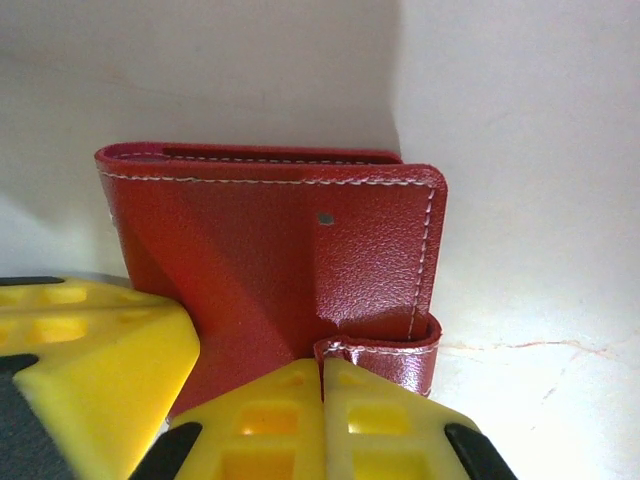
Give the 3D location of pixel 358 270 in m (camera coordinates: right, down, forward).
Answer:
(0.009, 0.007, 0.087)

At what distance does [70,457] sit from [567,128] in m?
0.11

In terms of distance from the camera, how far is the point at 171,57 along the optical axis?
8.5 cm

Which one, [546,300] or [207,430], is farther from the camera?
[546,300]

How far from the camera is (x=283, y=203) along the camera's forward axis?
81 mm

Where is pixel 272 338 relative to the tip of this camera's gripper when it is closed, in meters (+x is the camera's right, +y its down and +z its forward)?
(-0.013, -0.009, 0.005)

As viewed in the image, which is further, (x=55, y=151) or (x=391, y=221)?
(x=55, y=151)

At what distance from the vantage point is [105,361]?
2.94 inches

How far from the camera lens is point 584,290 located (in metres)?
0.09

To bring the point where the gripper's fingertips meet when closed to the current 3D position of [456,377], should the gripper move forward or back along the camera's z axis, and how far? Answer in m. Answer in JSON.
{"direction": "forward", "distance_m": 0.021}

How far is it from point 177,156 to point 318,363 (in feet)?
0.20

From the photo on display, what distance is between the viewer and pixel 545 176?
0.08 meters

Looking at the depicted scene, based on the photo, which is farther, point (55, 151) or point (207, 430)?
point (55, 151)

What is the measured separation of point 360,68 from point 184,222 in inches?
1.95

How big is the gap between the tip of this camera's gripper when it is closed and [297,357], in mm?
10

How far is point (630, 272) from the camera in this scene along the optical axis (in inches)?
3.56

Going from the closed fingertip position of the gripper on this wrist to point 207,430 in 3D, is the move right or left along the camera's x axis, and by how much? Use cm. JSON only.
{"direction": "left", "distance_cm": 1.9}

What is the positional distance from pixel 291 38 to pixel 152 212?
1.86 inches

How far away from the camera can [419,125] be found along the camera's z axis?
0.08m

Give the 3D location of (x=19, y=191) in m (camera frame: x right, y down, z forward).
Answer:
(-0.084, -0.014, 0.110)

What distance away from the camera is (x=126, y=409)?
7.8cm

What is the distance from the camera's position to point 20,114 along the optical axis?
9.8cm

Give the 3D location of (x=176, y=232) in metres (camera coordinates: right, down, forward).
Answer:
(-0.032, -0.002, 0.088)

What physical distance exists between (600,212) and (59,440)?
0.12 metres

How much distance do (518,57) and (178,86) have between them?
7.1 centimetres
